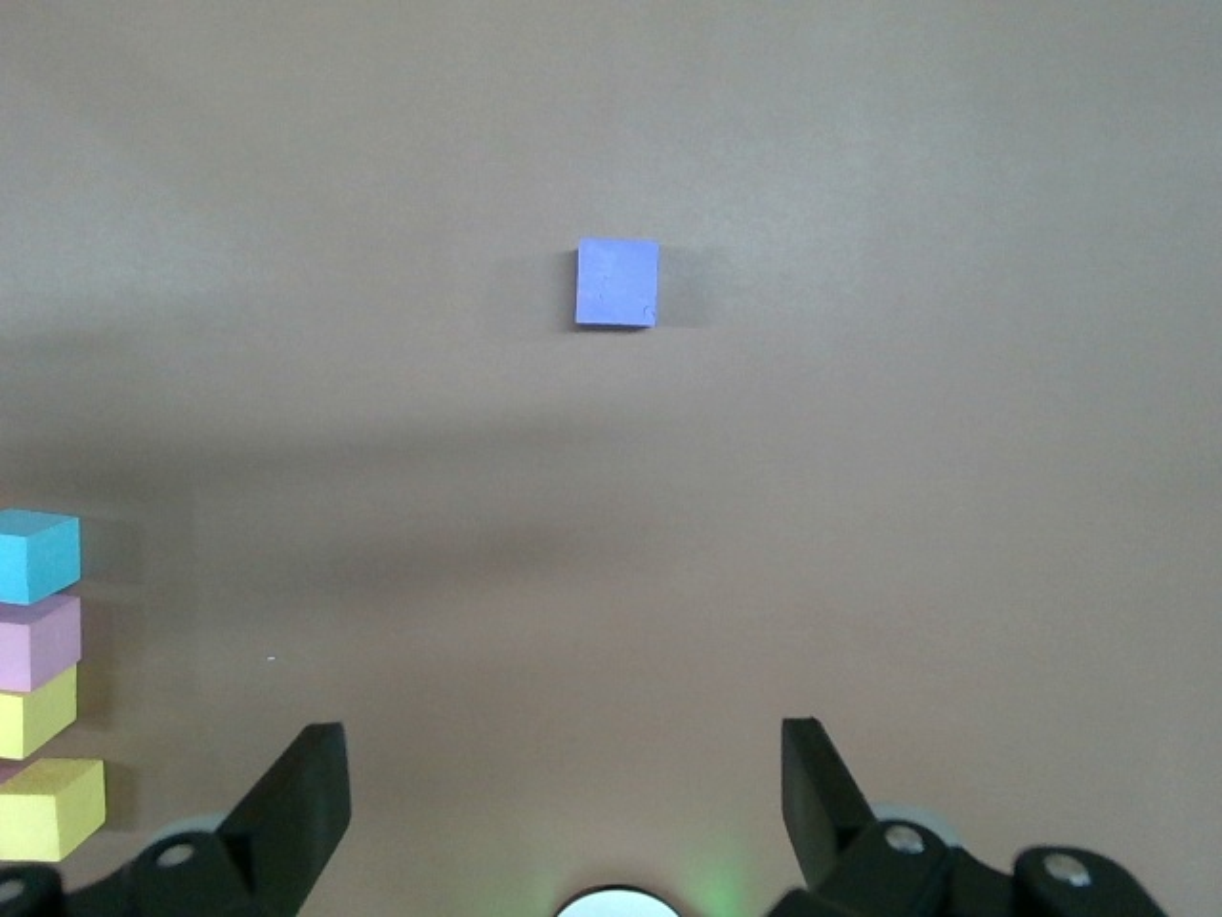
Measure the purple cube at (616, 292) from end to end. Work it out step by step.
Real span ~ 6.3 cm
Opposite edges: (615, 325), (619, 239)
Span in pixels = sqrt((619 - 615)**2 + (325 - 239)**2) = 86 px
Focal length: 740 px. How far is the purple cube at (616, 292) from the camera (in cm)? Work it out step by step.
Distance = focal length * real span / span in pixels = 740 * 6.3 / 86 = 54.2 cm
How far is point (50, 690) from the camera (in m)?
0.654
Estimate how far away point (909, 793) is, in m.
0.693
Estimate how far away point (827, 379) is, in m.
0.618
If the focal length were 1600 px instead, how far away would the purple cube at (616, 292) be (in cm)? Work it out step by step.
Distance = focal length * real span / span in pixels = 1600 * 6.3 / 86 = 117.2 cm
